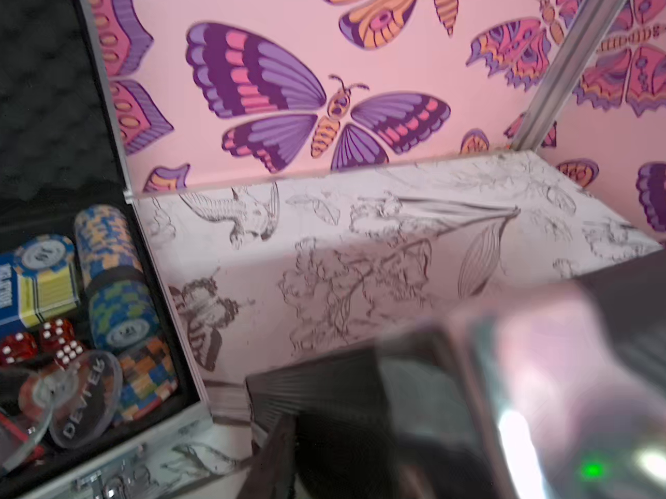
How far are the spot at x=315, y=139 and the spot at x=284, y=303 from each other? Measure in centimetres.

23.3 centimetres

How far are the spot at x=60, y=335 and the spot at x=484, y=156 from each other? Measure in centimetres.

61.5 centimetres

How far are the spot at x=268, y=180 and the spot at x=350, y=109 from each other? Measure in centimetres.

13.8 centimetres

Which object has the greater depth, the spot at x=484, y=156 or the spot at x=268, y=180?

The spot at x=484, y=156

Guess how far the spot at x=284, y=303 is from the lens. Measure in centimetres.

30.7 centimetres

Who is nearer to the camera, the spot at x=439, y=206 or the spot at x=60, y=335?

The spot at x=60, y=335

Give the depth of the spot at x=315, y=139 relative to the camera. Measure in centimetres.

45.4 centimetres

